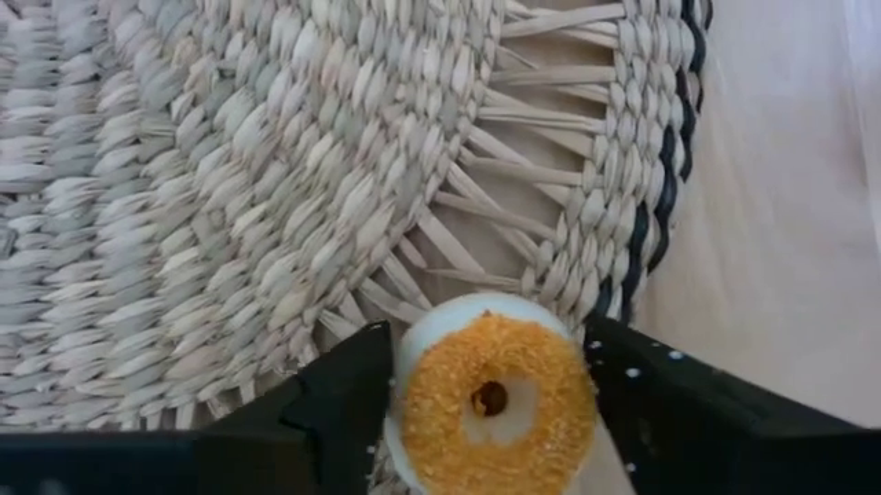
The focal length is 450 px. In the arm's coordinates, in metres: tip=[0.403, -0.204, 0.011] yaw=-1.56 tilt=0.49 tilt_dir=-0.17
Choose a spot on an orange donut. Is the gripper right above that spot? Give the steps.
Orange donut: pixel (492, 399)
Spot straight below the gripper: (485, 330)
Error right in the image ≈ -0.001 m
Error up in the image ≈ -0.014 m
Image right, in the arm's axes = (cos(yaw), sin(yaw)) = (cos(-1.56), sin(-1.56)) = (0.011, -1.000)
Image up, in the arm's axes = (-sin(yaw), cos(yaw)) = (1.000, 0.011)
Move = error right × image right + error up × image up = -0.001 × (0.011, -1.000) + (-0.014) × (1.000, 0.011) = (-0.014, 0.001) m
Goal = tip + move = (0.403, -0.204) + (-0.014, 0.001) = (0.389, -0.203) m
Length of the move = √((-0.014)² + 0.001²) = 0.014 m
Lined up (within 0.02 m)? 0.014 < 0.02, so yes
